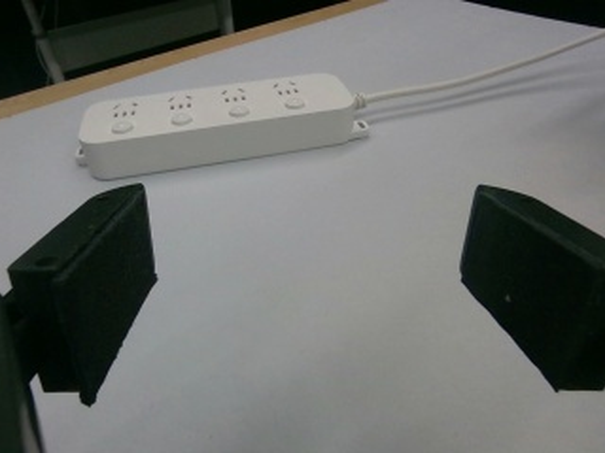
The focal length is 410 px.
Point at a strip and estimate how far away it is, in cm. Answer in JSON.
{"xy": [216, 127], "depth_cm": 28.8}
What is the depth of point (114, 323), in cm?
8.4
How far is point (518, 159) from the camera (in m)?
0.30
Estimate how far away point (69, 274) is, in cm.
6.9
